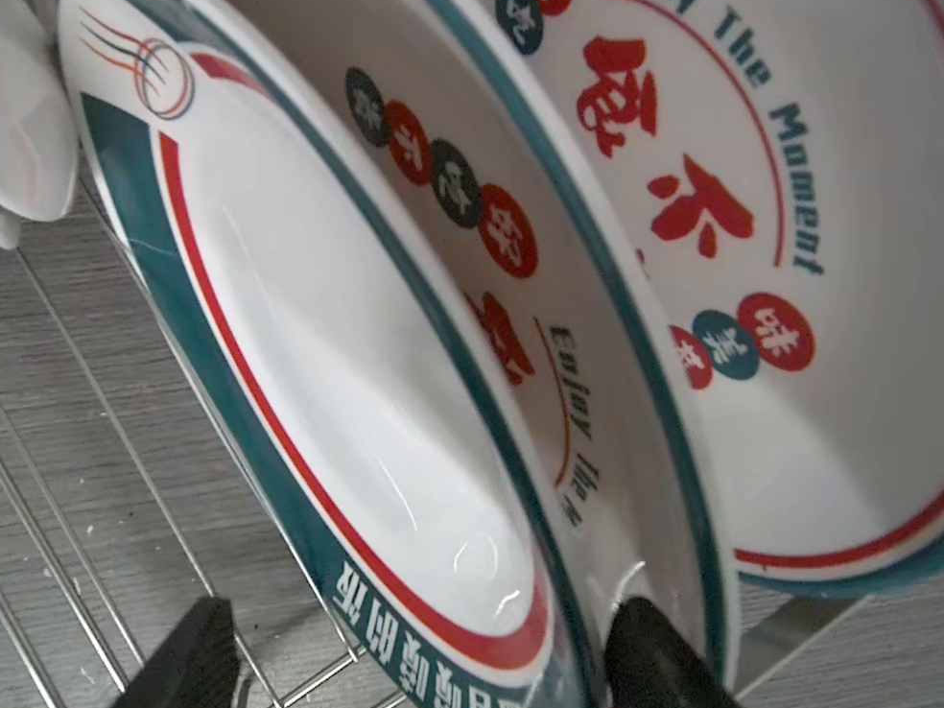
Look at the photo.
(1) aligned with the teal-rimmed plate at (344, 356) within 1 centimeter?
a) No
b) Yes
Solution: a
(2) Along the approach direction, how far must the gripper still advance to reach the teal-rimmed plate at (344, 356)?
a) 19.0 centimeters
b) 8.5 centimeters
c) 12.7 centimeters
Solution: b
